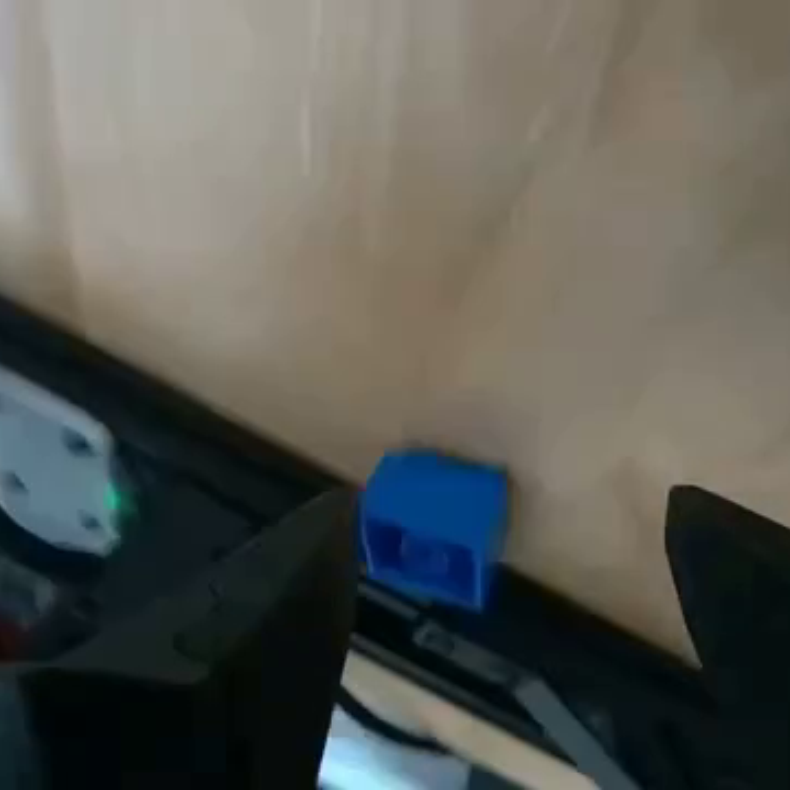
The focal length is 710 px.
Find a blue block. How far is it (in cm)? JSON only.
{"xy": [433, 523], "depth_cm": 16.8}
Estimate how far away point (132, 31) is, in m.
0.128
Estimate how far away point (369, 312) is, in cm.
15.8
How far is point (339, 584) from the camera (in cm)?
9.3
